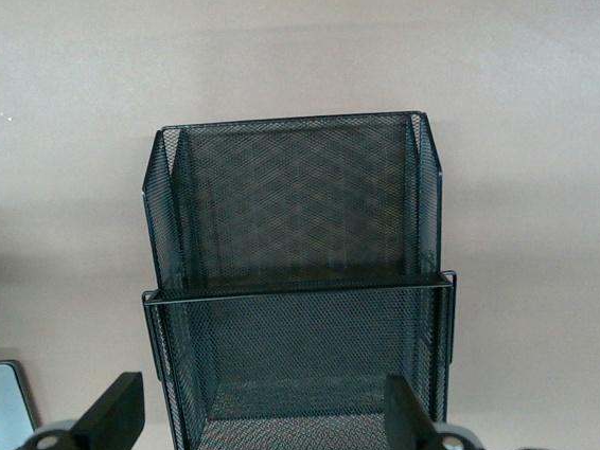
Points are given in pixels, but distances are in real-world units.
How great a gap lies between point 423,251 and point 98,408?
32.2 cm

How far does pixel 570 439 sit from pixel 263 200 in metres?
0.516

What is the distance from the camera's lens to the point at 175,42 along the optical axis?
1.387ft

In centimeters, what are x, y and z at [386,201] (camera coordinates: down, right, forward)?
(-2.6, 9.6, 45.9)

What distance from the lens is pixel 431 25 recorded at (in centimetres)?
41.8

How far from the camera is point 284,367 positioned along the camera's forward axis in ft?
1.645

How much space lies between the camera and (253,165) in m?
0.451

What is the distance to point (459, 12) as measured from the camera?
1.363 ft

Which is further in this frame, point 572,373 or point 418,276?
point 572,373

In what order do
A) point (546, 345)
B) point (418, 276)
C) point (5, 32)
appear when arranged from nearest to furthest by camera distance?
point (418, 276) < point (5, 32) < point (546, 345)

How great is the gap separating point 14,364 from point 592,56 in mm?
756

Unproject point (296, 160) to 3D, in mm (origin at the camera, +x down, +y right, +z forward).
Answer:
(-70, -4, 449)

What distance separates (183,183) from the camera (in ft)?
1.443

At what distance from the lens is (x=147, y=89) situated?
1.424ft

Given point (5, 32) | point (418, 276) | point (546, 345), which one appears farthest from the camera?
point (546, 345)

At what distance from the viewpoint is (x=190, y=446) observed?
1.303 ft

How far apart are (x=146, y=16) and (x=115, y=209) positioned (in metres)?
0.208

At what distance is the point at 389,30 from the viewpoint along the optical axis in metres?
0.420

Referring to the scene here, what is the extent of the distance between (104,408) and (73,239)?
411 mm

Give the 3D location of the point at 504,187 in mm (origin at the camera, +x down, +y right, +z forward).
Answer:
(-41, 227, 458)

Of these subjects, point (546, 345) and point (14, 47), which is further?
point (546, 345)

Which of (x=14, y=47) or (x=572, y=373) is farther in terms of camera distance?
(x=572, y=373)

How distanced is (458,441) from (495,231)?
0.413 meters
